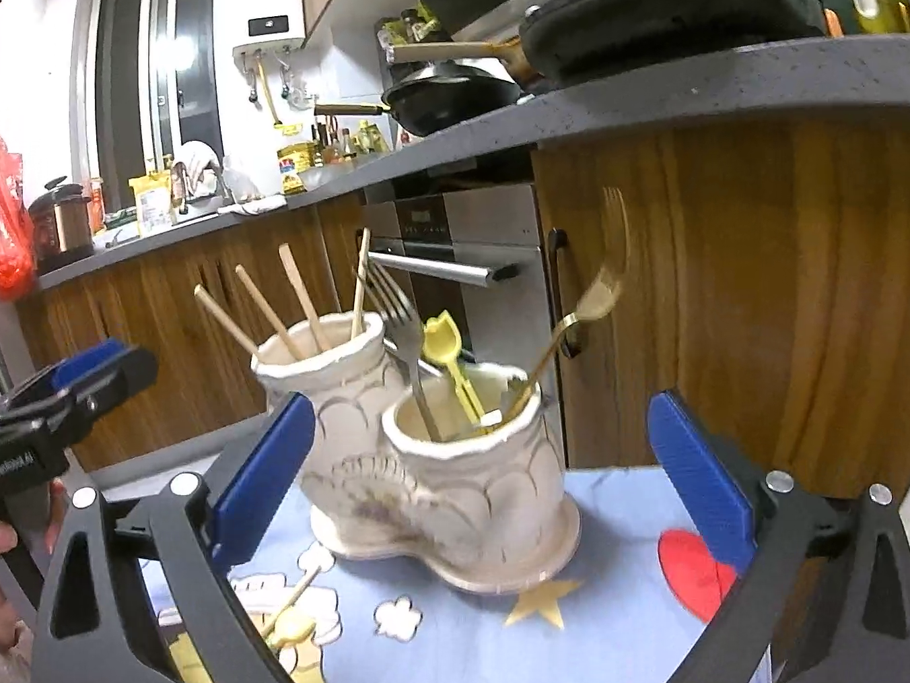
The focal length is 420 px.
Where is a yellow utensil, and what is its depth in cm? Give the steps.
Position in the image: (452, 366)
Opposite edges: (431, 318), (463, 410)
Apparent size = sqrt((463 - 431)^2 + (410 - 318)^2) = 97 px
Actual size: about 5.5 cm
Depth = focal length * actual size / apparent size = 420 * 5.5 / 97 = 23.8 cm
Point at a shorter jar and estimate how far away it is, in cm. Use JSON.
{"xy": [482, 474], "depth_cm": 16.9}
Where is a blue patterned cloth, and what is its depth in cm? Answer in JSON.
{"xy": [617, 615], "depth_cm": 15.9}
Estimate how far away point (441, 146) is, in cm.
53.8
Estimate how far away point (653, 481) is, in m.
0.255
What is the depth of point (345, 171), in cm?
150.7
